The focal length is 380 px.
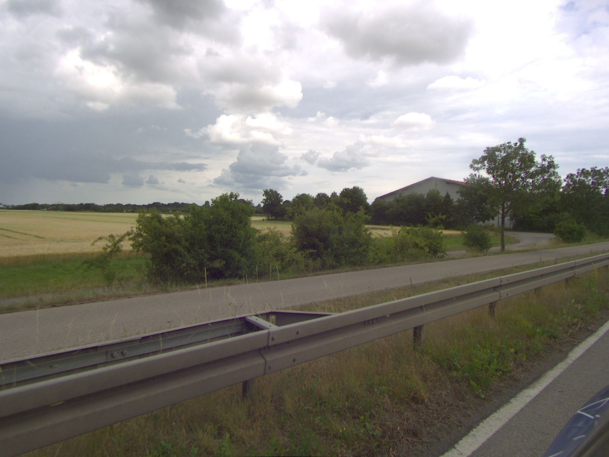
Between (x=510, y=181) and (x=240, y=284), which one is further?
(x=510, y=181)

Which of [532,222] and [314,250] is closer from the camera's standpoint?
[314,250]

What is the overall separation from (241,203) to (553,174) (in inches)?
805

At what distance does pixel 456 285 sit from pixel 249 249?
212 inches

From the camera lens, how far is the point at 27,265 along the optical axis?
16.6 metres

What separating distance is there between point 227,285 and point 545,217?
226ft

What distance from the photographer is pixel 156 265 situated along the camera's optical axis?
9.63 metres

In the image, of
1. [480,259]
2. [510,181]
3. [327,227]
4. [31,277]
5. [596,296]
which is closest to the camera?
[596,296]

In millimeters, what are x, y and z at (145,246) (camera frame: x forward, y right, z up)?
(9057, -3887, -416)

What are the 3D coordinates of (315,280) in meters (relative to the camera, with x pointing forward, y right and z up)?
(9.84, 0.28, -1.28)

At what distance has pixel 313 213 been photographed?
13.0 meters

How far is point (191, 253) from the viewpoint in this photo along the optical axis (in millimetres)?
9817

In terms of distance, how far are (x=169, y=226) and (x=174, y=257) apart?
79cm

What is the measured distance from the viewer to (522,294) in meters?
6.91

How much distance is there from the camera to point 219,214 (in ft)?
33.5

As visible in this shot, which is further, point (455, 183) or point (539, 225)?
point (455, 183)

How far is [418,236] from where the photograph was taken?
16653 mm

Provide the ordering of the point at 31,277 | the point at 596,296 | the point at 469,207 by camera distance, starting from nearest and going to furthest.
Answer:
1. the point at 596,296
2. the point at 31,277
3. the point at 469,207

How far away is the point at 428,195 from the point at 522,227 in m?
17.2

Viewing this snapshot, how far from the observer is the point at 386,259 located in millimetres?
15015

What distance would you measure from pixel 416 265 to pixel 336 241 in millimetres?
3228

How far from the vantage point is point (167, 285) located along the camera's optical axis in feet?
31.1

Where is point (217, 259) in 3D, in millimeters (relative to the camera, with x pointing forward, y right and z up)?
(9535, -2234, -763)
